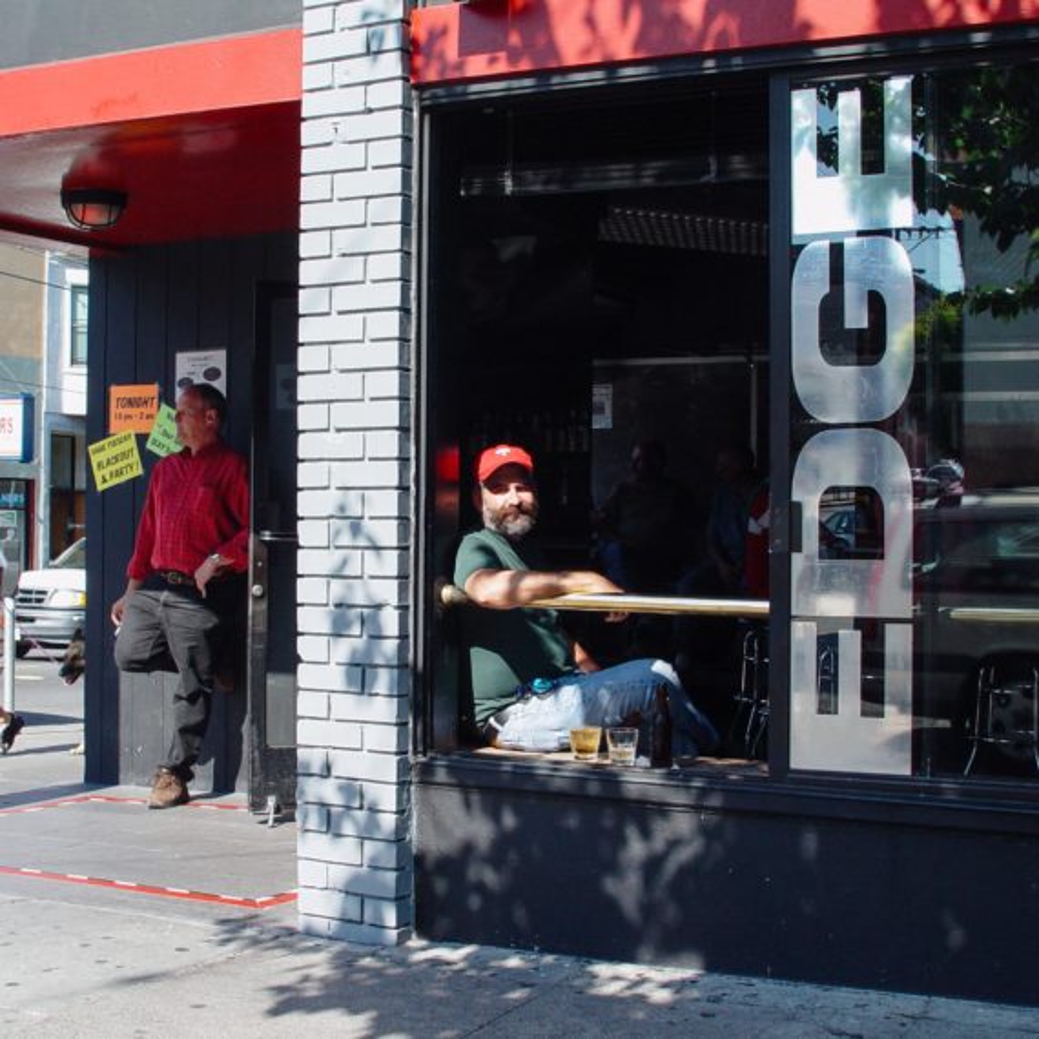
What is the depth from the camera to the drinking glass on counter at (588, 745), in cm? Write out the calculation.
Edges: (586, 726), (586, 760)
True span parallel to the image plane ~ 12.7 cm
Apparent span = 760 - 726 = 34 px
Focal length ~ 1570 px
Distance from the camera = focal length * true span / apparent span = 1570 * 12.7 / 34 = 586.4 cm
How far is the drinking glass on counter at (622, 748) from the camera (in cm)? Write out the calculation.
Edges: (622, 727), (622, 765)
True span parallel to the image plane ~ 13.7 cm
Apparent span = 765 - 727 = 38 px
Distance from the camera = focal length * true span / apparent span = 1570 * 13.7 / 38 = 566.0 cm
